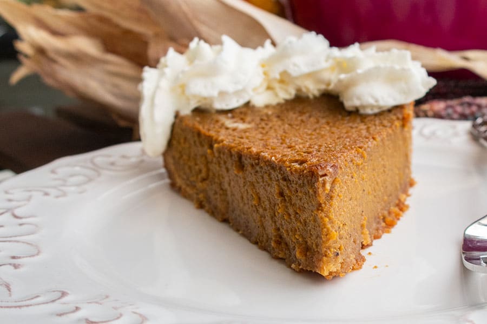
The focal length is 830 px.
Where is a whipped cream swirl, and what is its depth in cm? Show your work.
Position in the image: (274, 79)
Opposite edges: (142, 90), (423, 68)
Apparent span = √((423 − 142)² + (90 − 68)²) = 282 px
Physical span ≈ 9.0 cm
Distance from the camera = focal length × physical span / apparent span = 830 × 9.0 / 282 = 26.5 cm
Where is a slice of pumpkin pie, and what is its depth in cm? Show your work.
Position in the image: (288, 143)
Opposite edges: (143, 98), (411, 182)
Apparent span = √((411 − 143)² + (182 − 98)²) = 281 px
Physical span ≈ 8.5 cm
Distance from the camera = focal length × physical span / apparent span = 830 × 8.5 / 281 = 25.1 cm
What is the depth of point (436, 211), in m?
0.250
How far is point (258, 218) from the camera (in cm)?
23.5
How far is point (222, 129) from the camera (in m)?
0.250
